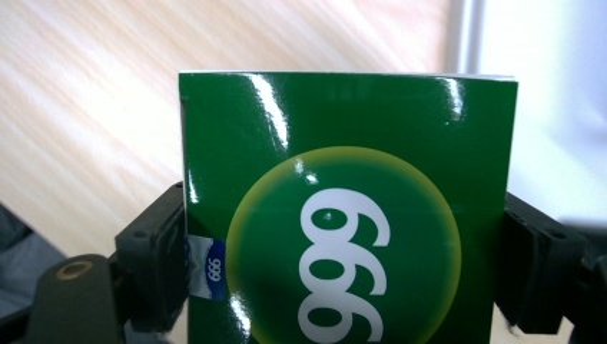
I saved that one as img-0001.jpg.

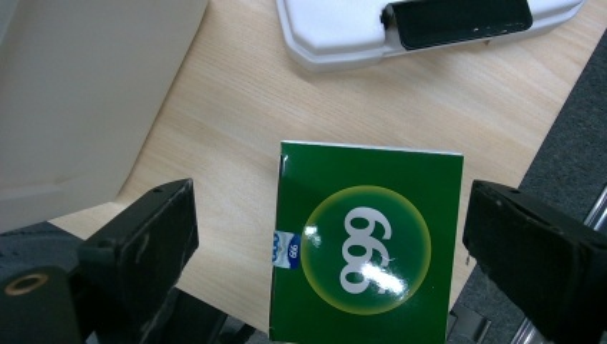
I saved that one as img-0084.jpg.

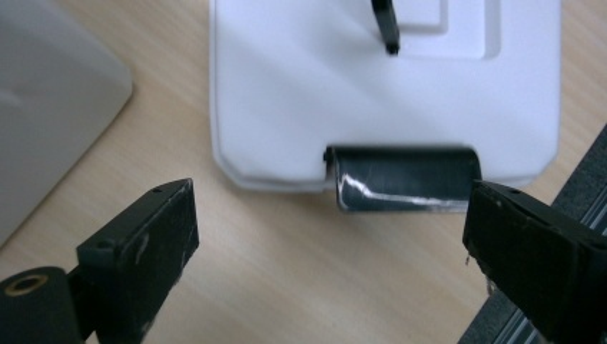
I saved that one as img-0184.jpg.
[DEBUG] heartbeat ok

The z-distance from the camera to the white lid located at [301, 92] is 5.9 inches.
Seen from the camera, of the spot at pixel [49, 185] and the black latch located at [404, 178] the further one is the spot at pixel [49, 185].
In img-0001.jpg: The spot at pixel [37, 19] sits 7.5 inches from the camera.
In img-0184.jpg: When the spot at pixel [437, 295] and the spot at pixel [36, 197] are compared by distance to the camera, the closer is the spot at pixel [36, 197].
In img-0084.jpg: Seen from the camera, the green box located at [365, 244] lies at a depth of 5.1 inches.
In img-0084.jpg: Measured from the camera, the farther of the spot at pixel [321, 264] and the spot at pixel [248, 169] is the spot at pixel [248, 169].
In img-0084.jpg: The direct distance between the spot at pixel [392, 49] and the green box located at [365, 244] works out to 4.7 inches.
